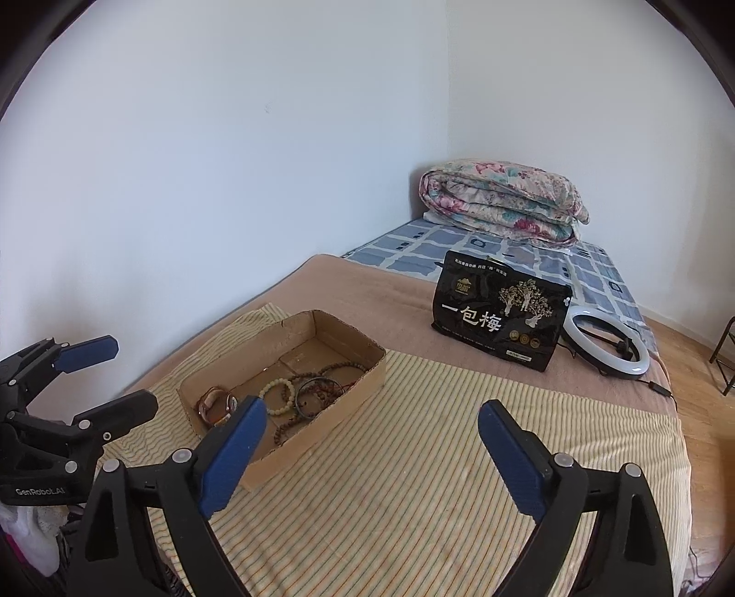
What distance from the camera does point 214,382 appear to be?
361mm

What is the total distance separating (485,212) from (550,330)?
32.93 inches

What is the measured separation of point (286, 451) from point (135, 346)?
380 mm

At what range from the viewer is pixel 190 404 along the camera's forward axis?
0.328m

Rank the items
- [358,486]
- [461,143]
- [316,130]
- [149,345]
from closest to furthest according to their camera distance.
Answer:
[358,486] < [149,345] < [316,130] < [461,143]

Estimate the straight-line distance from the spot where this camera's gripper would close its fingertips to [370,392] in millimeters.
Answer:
264

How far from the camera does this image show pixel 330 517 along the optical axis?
9.72 inches

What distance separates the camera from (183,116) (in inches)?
12.60

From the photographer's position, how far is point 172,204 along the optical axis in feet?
1.263

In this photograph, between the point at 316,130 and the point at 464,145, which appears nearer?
the point at 316,130

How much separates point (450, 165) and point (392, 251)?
1.679ft

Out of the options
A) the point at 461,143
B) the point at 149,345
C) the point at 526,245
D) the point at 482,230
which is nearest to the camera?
the point at 149,345

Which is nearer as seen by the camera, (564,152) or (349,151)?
(349,151)

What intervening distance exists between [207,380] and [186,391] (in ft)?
0.126

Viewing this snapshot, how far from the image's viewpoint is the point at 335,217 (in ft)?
2.626

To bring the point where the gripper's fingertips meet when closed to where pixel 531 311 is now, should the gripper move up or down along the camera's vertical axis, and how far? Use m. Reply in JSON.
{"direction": "up", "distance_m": 0.049}

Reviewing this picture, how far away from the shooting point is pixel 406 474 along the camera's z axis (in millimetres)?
291

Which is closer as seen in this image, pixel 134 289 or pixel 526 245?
pixel 134 289

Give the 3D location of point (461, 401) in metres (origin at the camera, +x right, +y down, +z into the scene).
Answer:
(0.133, 0.118, 0.379)

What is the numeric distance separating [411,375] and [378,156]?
0.790m

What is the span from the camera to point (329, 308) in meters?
0.584

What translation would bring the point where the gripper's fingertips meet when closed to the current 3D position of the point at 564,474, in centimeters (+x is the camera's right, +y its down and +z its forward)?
(5.2, 0.6, -7.5)

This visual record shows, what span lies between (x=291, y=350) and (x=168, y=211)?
0.341 m

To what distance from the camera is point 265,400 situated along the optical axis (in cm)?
37.7

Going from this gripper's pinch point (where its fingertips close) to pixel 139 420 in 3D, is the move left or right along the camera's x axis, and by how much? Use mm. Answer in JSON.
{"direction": "left", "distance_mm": 124}

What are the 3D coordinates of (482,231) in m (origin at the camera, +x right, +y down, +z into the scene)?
(0.483, -0.374, 1.105)

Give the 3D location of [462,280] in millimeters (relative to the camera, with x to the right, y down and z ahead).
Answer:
(163, -67, 471)
